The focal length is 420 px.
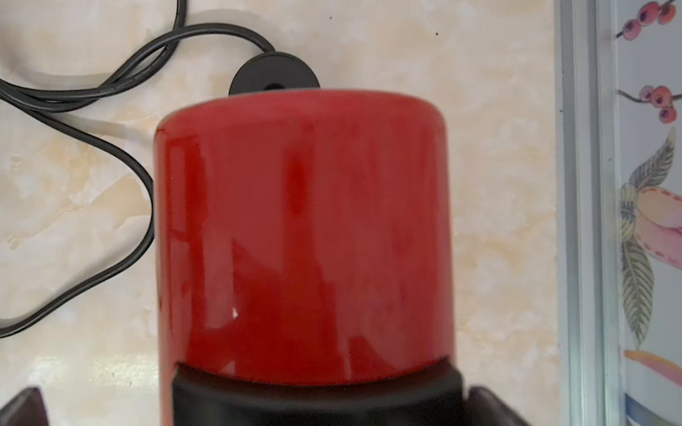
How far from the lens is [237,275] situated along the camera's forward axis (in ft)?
0.290

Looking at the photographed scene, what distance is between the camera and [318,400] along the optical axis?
0.084 m

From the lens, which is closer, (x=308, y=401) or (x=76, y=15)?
(x=308, y=401)

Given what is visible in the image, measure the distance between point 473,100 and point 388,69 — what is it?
0.197 feet

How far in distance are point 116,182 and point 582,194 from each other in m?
0.337

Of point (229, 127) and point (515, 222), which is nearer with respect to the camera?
point (229, 127)

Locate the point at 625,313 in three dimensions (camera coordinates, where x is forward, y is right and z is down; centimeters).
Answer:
(38.3, 21.0, 6.9)

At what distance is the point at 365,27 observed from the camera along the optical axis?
0.288 metres

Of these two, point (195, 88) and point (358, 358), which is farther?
point (195, 88)

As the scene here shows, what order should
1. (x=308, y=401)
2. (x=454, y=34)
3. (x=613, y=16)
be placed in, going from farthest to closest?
(x=613, y=16), (x=454, y=34), (x=308, y=401)

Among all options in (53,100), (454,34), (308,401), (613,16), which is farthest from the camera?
(613,16)

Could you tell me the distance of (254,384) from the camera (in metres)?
0.087

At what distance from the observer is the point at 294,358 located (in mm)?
87

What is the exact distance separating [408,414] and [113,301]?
0.240 metres

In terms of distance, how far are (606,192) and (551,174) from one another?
0.078 meters

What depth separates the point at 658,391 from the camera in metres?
0.362

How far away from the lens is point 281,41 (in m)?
0.276

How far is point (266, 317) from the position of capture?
8.7cm

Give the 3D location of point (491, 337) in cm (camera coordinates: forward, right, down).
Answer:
(31.3, 9.5, 7.5)

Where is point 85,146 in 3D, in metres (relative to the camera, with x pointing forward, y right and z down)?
(0.253, -0.172, -0.041)

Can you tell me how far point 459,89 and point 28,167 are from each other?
29.7cm

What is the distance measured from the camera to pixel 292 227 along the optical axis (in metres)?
0.088

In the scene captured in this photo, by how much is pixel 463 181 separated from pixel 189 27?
0.207m
